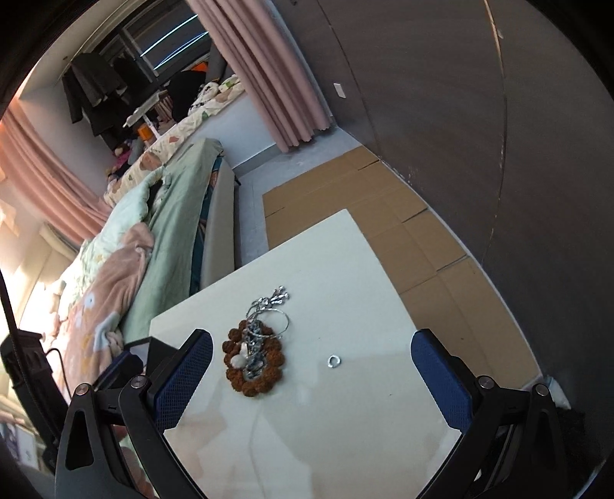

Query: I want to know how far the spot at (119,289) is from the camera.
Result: 504 millimetres
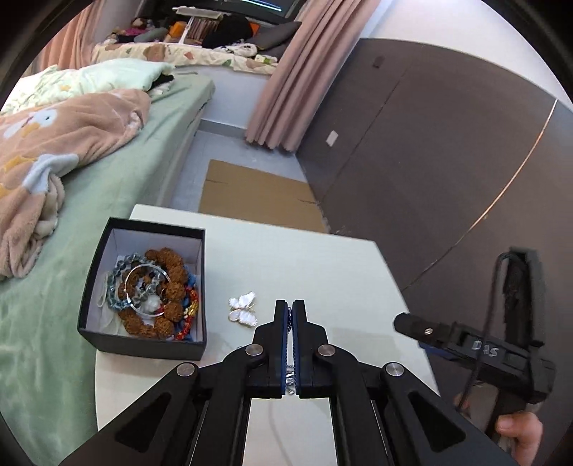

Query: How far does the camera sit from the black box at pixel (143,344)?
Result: 126 millimetres
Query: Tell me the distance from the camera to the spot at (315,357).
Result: 72 millimetres
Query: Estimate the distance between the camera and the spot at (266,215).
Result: 1090 millimetres
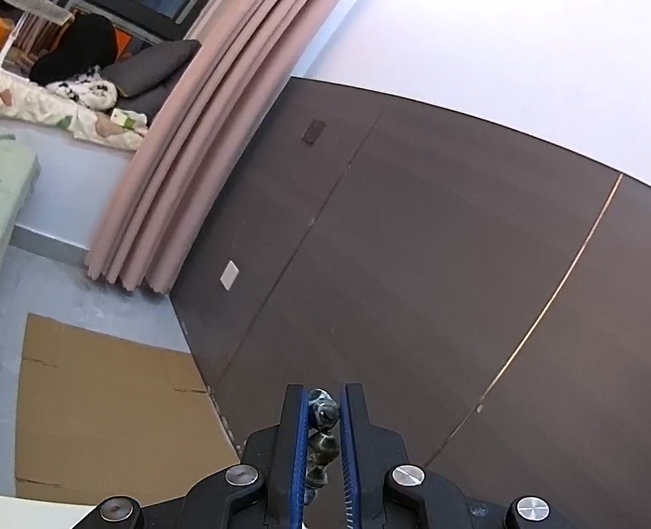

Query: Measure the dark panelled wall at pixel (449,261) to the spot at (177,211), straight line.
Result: 1225 millimetres
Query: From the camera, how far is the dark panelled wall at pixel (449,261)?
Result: 895 millimetres
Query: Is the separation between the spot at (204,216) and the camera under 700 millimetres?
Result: no
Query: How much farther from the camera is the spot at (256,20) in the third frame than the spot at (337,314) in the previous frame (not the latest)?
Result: 1090 millimetres
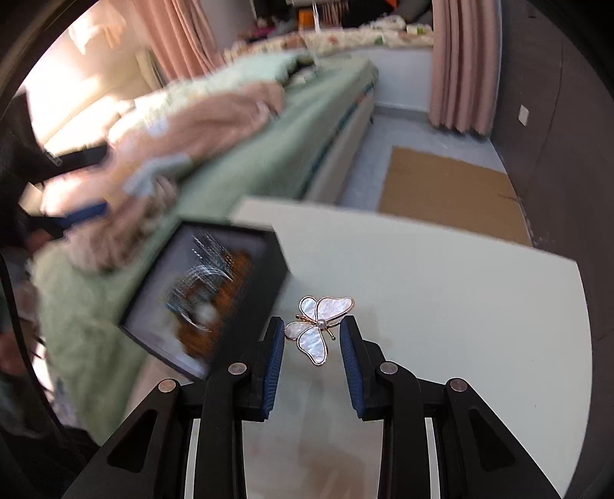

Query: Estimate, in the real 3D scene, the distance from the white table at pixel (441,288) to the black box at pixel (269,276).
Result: 149 millimetres
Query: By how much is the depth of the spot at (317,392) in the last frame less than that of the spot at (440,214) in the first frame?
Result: 608 millimetres
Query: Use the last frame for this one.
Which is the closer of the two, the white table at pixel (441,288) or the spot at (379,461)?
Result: the spot at (379,461)
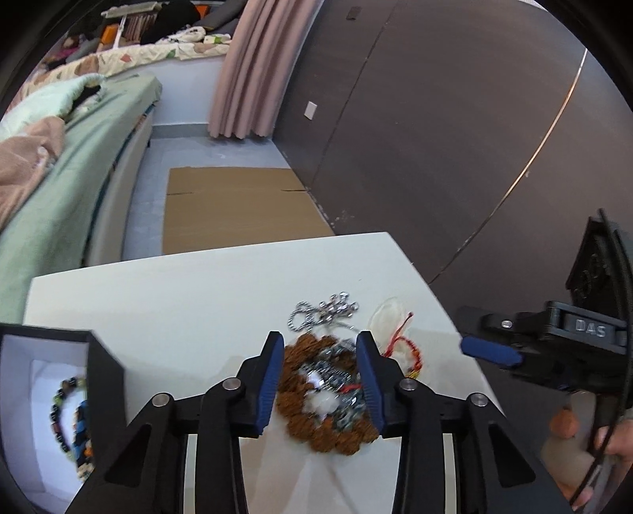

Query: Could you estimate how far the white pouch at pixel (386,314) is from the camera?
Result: 239 millimetres
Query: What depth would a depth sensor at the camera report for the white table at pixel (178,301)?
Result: 174 millimetres
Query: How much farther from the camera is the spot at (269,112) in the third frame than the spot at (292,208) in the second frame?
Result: 518 millimetres
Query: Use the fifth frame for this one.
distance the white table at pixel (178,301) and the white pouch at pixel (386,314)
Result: 195 millimetres
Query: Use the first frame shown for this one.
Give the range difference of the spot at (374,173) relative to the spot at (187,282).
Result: 462 millimetres
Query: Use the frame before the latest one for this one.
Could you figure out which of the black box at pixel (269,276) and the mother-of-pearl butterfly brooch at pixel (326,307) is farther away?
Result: the black box
